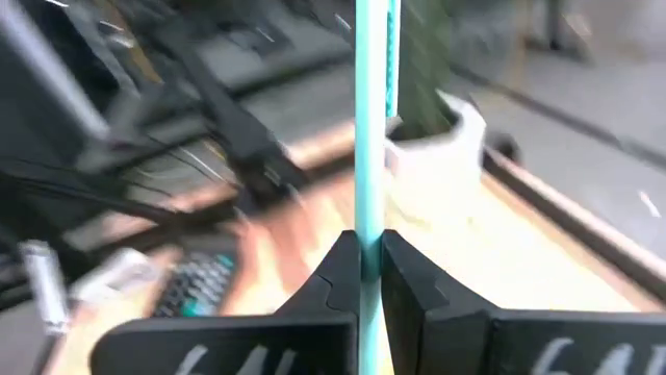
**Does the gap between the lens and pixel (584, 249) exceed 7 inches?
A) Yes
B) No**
A

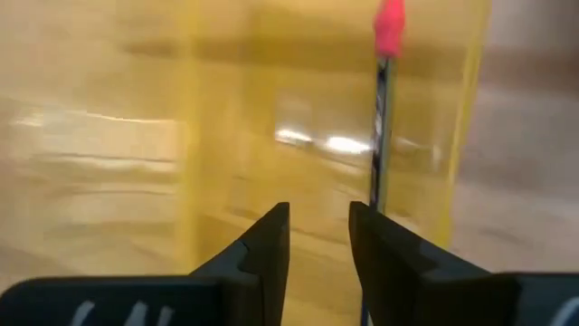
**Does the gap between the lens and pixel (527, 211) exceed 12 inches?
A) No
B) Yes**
A

